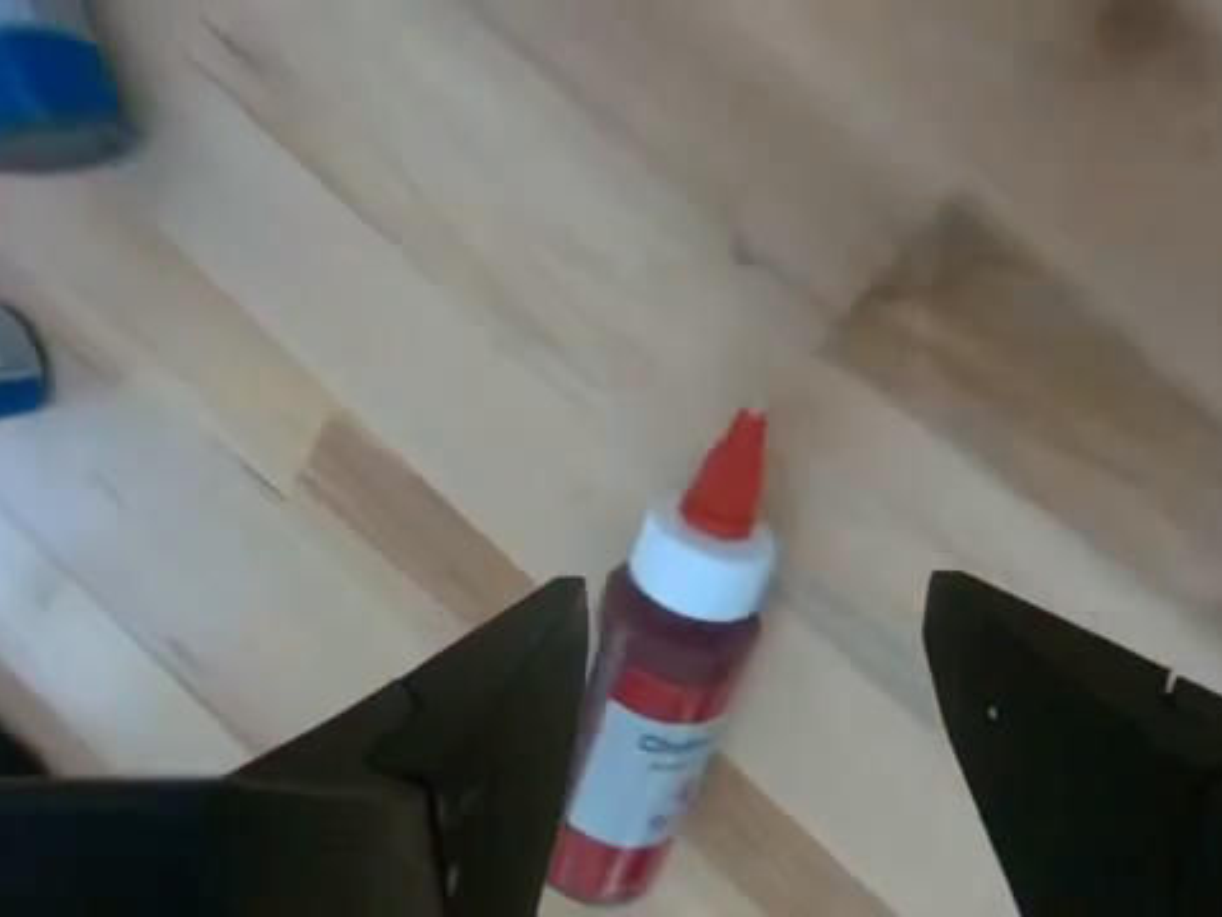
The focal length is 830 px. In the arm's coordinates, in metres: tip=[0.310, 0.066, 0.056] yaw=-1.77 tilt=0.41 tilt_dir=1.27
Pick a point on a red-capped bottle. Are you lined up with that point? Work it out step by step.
Red-capped bottle: at (683, 594)
Where the gripper would land: (875, 465)
Gap right in the image ~ -0.029 m
Gap up in the image ~ -0.020 m
Image right, in the arm's axes = (cos(yaw), sin(yaw)) = (cos(-1.77), sin(-1.77)) = (-0.198, -0.980)
Image up, in the arm's axes = (-sin(yaw), cos(yaw)) = (0.980, -0.198)
Move = gap right * image right + gap up * image up = -0.029 * (-0.198, -0.980) + (-0.020) * (0.980, -0.198) = (-0.014, 0.032) m
New position = tip + move = (0.310, 0.066) + (-0.014, 0.032) = (0.296, 0.098) m
Distance to move = sqrt((-0.014)**2 + 0.032**2) = 0.035 m
Lined up (within 0.02 m)? 0.035 >= 0.02, so no
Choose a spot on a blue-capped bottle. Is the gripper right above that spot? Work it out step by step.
Blue-capped bottle: at (11, 54)
Where the gripper would land: (875, 465)
Gap right in the image ~ -0.186 m
Gap up in the image ~ 0.084 m
Image right, in the arm's axes = (cos(yaw), sin(yaw)) = (cos(-1.77), sin(-1.77)) = (-0.198, -0.980)
Image up, in the arm's axes = (-sin(yaw), cos(yaw)) = (0.980, -0.198)
Move = gap right * image right + gap up * image up = -0.186 * (-0.198, -0.980) + 0.084 * (0.980, -0.198) = (0.119, 0.166) m
New position = tip + move = (0.310, 0.066) + (0.119, 0.166) = (0.429, 0.232) m
Distance to move = sqrt(0.119**2 + 0.166**2) = 0.204 m
Lined up (within 0.02 m)? 0.204 >= 0.02, so no
